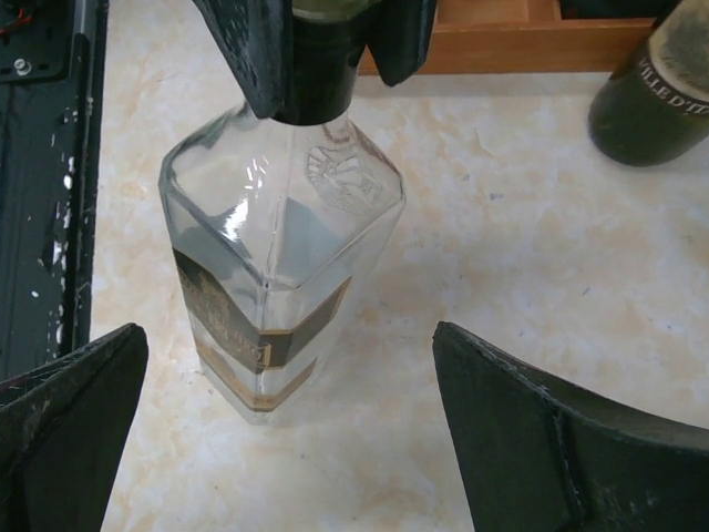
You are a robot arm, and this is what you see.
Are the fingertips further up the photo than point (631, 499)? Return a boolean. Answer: True
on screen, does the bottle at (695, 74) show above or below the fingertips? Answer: Above
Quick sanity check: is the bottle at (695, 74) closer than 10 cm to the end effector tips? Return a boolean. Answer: False
